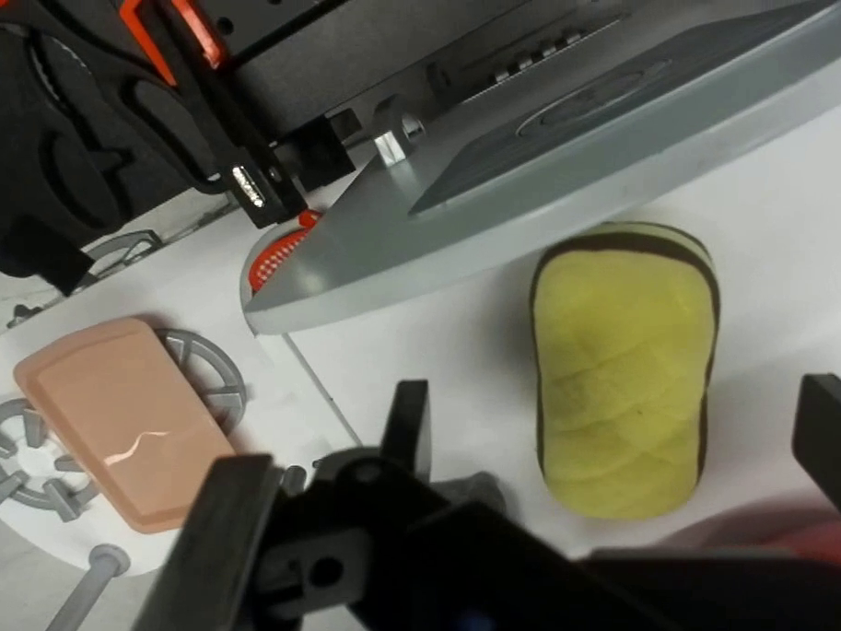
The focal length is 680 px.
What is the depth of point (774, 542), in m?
0.250
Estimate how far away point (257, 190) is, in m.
0.285
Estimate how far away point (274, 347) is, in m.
0.222
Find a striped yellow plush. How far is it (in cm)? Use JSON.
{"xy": [624, 368], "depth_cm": 17.1}
